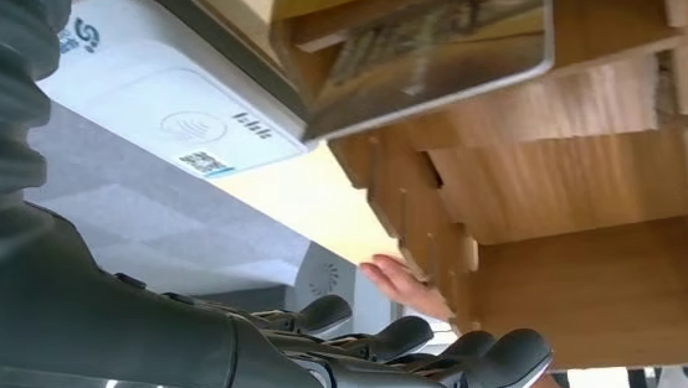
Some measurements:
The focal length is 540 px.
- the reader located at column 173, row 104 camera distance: 25.3 centimetres
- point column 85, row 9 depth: 21.0 centimetres
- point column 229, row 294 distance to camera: 365.8 centimetres
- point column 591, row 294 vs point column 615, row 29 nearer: point column 615, row 29
